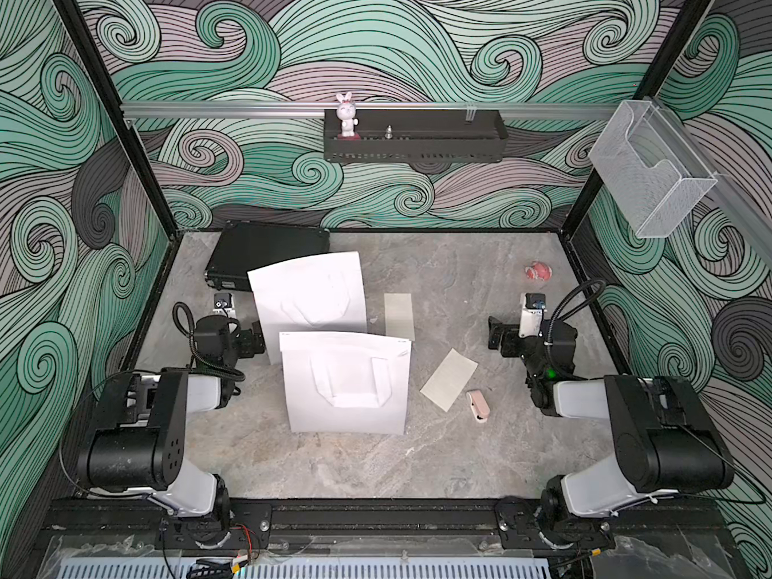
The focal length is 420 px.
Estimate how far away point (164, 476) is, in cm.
44.8
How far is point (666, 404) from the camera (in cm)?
52.0
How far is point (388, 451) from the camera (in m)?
0.837
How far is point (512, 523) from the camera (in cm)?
74.1
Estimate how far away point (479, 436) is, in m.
0.857
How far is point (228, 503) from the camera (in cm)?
69.2
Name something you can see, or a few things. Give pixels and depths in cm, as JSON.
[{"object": "black base rail", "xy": [664, 524], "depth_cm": 75.6}]
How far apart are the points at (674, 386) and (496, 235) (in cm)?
77.3
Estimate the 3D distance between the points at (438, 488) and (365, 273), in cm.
54.4
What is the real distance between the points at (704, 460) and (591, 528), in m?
0.322
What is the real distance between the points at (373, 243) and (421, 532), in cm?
71.9
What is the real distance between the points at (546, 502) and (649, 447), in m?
0.292
